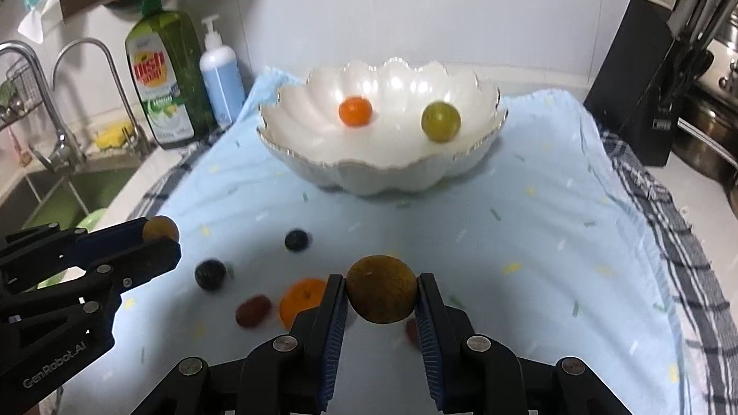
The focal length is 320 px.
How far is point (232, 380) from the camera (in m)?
0.064
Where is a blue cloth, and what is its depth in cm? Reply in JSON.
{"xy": [536, 243], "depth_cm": 26.2}
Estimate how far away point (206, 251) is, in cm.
27.3
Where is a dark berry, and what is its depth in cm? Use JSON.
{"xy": [209, 273], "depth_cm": 23.5}
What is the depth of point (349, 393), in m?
0.178
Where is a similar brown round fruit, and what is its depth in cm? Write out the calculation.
Position in the image: (380, 283)
Edges: (346, 289), (417, 289)
Size in pixels = 417 − 346 = 71 px
Actual size ≈ 2.5 cm
Depth = focal length × actual size ÷ size in pixels = 320 × 2.5 ÷ 71 = 11.3 cm
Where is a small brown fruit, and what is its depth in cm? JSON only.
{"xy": [250, 313], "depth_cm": 21.5}
